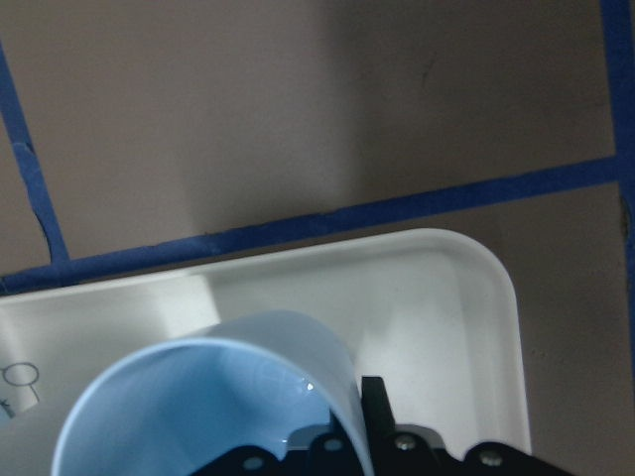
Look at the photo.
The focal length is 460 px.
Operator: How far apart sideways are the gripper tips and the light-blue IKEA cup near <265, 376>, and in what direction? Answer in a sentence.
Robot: With respect to the gripper tips, the lateral displacement of the light-blue IKEA cup near <265, 376> is 35 millimetres left.
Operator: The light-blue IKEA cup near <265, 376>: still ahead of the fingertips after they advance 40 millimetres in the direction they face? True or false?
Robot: false
